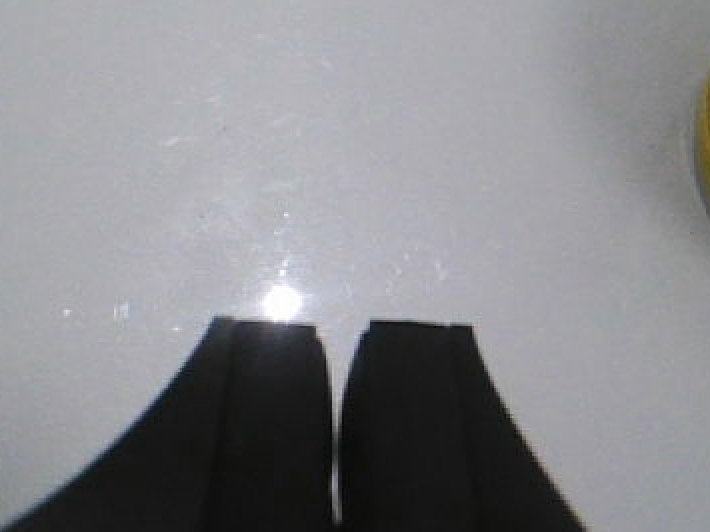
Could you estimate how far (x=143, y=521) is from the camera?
0.08 meters

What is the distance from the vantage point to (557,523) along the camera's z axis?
0.08 meters

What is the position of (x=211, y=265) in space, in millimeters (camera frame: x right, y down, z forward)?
(-55, 0, 376)

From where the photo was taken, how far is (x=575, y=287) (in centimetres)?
38.0

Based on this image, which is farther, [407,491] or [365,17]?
[365,17]

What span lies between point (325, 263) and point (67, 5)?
18.9 cm

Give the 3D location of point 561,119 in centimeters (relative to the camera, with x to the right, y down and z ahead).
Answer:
(9.0, -6.4, 42.7)

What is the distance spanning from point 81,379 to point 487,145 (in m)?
0.19

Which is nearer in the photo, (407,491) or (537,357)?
(407,491)

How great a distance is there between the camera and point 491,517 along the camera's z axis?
0.08 m

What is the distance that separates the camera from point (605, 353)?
1.196ft

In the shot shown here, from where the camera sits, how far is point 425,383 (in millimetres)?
101

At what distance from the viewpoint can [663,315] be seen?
0.37 meters

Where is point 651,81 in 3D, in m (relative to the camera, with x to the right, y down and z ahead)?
(0.134, -0.084, 0.442)

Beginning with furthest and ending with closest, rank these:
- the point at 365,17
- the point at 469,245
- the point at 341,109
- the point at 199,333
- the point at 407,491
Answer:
the point at 365,17
the point at 341,109
the point at 469,245
the point at 199,333
the point at 407,491

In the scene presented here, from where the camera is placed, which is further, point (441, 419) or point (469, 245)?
point (469, 245)

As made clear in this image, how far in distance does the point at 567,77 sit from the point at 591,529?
8.06 inches

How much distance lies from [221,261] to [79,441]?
8.4 cm

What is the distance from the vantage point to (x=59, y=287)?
36.8 cm

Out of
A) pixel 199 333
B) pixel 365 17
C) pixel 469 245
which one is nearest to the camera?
pixel 199 333

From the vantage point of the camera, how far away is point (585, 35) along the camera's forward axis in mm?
458

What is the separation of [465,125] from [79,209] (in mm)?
166

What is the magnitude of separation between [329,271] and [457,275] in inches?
1.94
